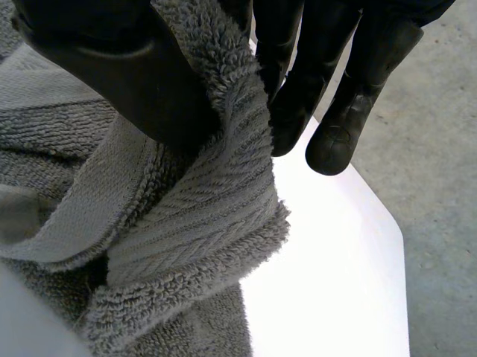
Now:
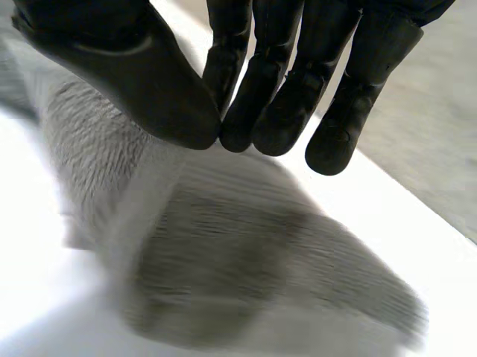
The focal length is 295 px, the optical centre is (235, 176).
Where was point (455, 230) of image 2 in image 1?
[352, 168]
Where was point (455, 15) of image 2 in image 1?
out of view
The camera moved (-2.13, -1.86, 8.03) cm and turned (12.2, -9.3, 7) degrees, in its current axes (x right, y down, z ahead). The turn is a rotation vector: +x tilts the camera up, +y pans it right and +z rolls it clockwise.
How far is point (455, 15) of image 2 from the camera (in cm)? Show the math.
In image 1: out of view, so can't triangulate
Depth by eye: about 48.1 cm
